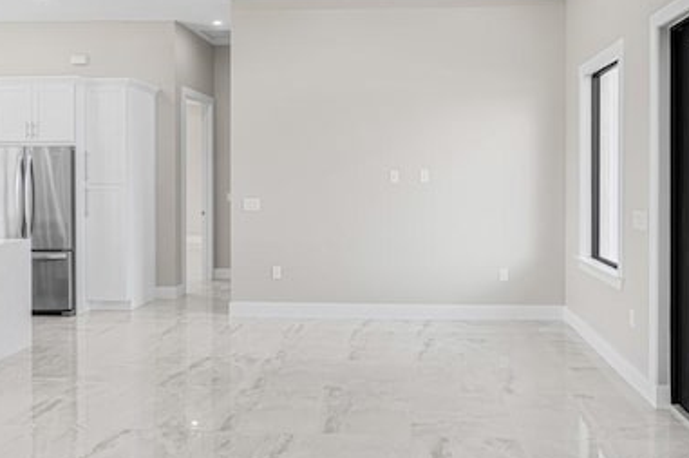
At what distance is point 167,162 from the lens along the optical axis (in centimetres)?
726

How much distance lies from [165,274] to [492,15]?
4493 millimetres

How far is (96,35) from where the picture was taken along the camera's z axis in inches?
281

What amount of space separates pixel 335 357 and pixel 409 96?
2.58m

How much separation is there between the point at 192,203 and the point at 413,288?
579cm

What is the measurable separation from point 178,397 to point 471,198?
3.22 m

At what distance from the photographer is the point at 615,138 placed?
197 inches

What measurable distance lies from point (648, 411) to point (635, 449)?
0.59 meters

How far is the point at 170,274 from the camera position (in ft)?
24.0

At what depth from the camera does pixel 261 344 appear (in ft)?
17.1

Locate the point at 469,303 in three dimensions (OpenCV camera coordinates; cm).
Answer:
(120, 70, 603)

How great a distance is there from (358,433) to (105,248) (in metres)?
4.28

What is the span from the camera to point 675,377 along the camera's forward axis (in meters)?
3.63

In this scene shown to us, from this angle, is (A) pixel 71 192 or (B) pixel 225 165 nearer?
(A) pixel 71 192

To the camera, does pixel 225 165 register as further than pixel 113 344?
Yes

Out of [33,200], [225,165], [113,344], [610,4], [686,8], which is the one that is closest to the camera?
[686,8]

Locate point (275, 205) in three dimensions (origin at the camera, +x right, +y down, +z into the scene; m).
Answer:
(-0.65, -0.24, 6.18)

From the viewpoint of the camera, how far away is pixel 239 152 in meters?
6.18

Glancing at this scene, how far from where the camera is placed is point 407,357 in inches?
189

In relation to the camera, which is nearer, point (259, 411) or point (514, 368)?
point (259, 411)

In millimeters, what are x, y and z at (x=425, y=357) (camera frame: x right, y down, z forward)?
(619, 956, 4781)

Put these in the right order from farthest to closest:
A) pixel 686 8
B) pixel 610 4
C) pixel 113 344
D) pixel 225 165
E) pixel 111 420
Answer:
1. pixel 225 165
2. pixel 113 344
3. pixel 610 4
4. pixel 111 420
5. pixel 686 8

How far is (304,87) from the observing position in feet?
19.9
